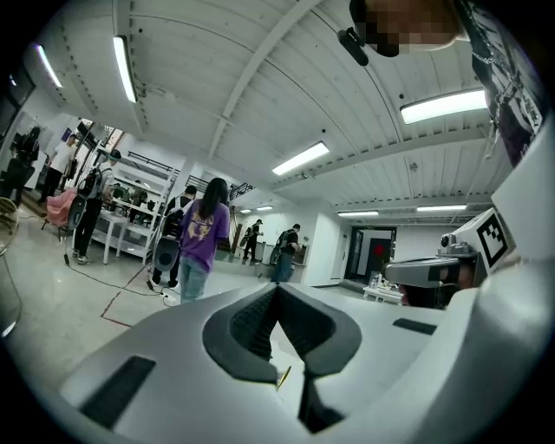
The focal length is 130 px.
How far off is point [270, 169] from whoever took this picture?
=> I'd estimate 3.2 meters.
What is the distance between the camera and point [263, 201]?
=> Point [263, 201] sits about 5.2 meters away.
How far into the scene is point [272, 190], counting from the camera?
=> 4.0 meters from the camera.
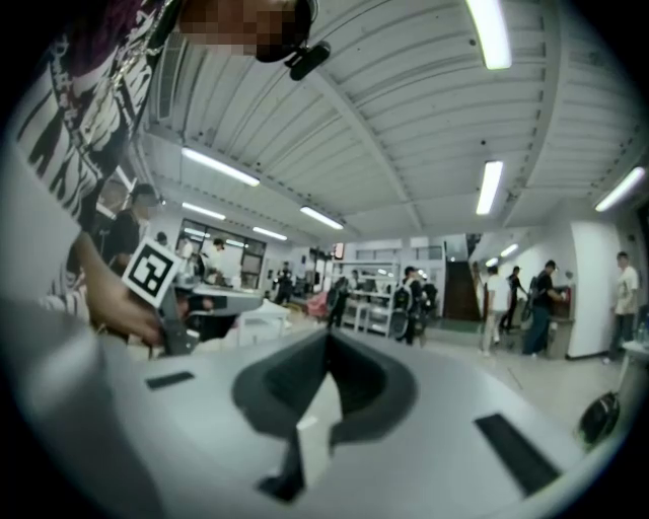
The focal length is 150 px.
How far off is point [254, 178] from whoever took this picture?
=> I'd estimate 2.1 meters.
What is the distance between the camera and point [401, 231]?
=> Point [401, 231] sits about 4.1 meters away.
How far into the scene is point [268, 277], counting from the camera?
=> 6.1 meters from the camera.
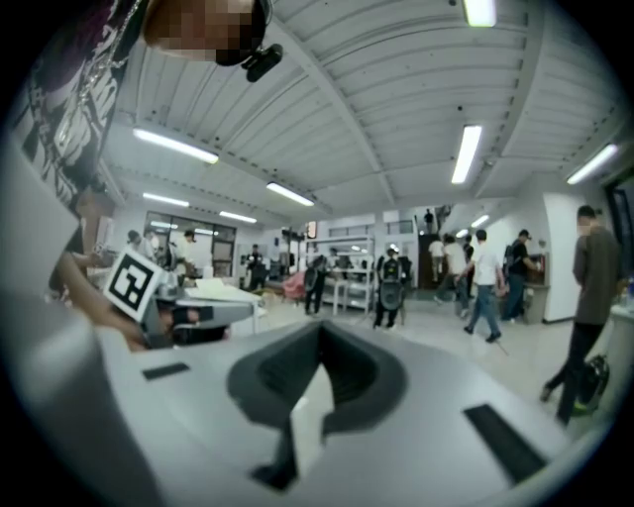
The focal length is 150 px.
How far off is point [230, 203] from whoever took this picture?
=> I'd estimate 3.9 meters.
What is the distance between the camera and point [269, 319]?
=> Point [269, 319] sits about 2.8 meters away.
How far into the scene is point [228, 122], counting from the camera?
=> 1.4 meters from the camera.
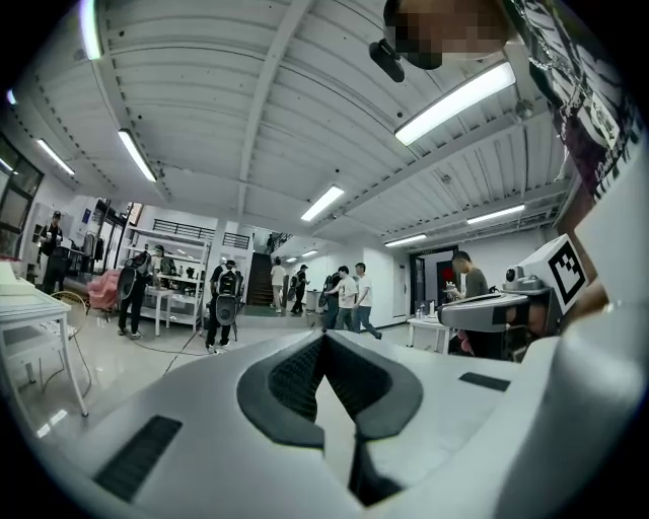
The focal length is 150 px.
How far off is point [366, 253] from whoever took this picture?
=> I'd estimate 4.3 meters.
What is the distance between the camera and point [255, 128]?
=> Point [255, 128] sits about 1.3 meters away.
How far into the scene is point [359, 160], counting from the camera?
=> 1.9 meters from the camera.
